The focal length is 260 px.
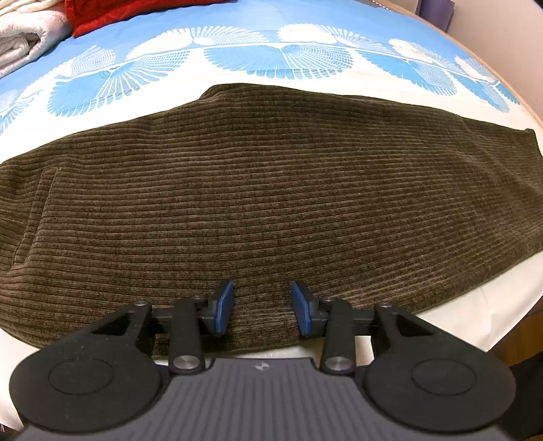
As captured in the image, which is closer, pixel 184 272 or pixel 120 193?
pixel 184 272

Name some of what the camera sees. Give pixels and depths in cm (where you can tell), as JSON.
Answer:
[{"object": "red garment", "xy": [132, 7]}, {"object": "white-and-blue bed sheet", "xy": [278, 56], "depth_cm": 37.4}, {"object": "pants", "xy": [271, 187], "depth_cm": 19.9}, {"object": "white towel", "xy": [21, 31]}]

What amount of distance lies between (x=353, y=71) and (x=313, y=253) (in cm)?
35.6

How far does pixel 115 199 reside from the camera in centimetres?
18.3

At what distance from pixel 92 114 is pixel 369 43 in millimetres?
590

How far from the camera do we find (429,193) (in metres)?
0.207

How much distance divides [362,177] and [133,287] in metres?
0.196

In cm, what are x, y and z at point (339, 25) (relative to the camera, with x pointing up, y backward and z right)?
(52.6, -53.1, 18.6)

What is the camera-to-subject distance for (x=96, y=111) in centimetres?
27.1

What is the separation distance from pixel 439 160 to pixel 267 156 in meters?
0.187

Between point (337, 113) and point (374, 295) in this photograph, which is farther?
point (337, 113)

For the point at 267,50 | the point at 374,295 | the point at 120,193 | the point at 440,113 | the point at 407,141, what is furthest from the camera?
the point at 267,50

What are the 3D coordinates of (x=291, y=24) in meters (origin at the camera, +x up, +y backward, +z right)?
(0.476, -0.490, 0.051)

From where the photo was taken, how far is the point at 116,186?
188mm

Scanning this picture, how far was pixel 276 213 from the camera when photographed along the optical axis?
18.7 cm

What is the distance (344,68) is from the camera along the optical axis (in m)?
0.374

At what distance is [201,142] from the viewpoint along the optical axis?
22.2cm

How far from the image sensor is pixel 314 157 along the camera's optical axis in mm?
214
